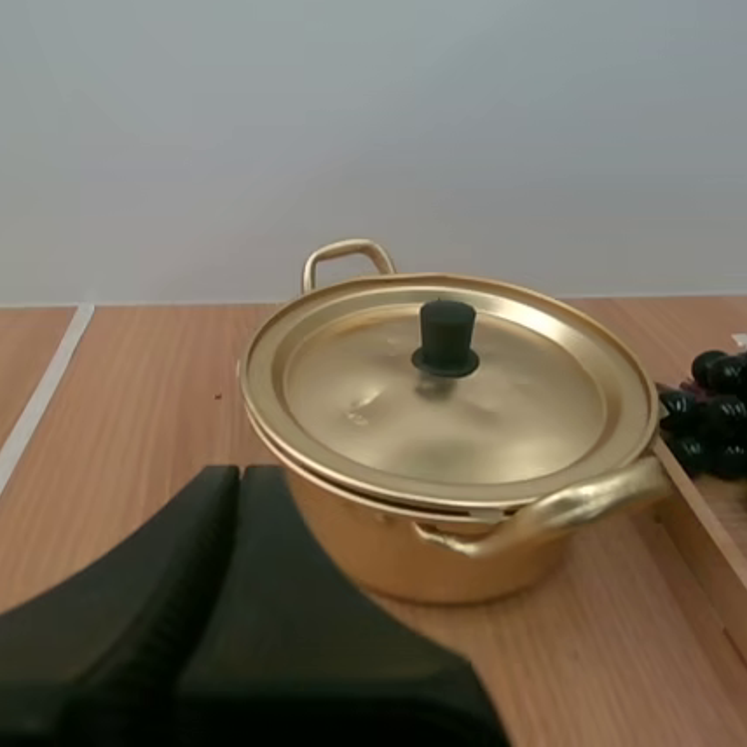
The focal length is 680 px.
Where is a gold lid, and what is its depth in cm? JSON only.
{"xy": [554, 411], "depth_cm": 26.6}
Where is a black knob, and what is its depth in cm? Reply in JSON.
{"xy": [445, 355], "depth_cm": 27.8}
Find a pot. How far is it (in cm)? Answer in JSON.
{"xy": [456, 419], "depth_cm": 25.8}
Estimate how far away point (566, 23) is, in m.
0.409
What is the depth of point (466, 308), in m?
0.282
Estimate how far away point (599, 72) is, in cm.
42.4
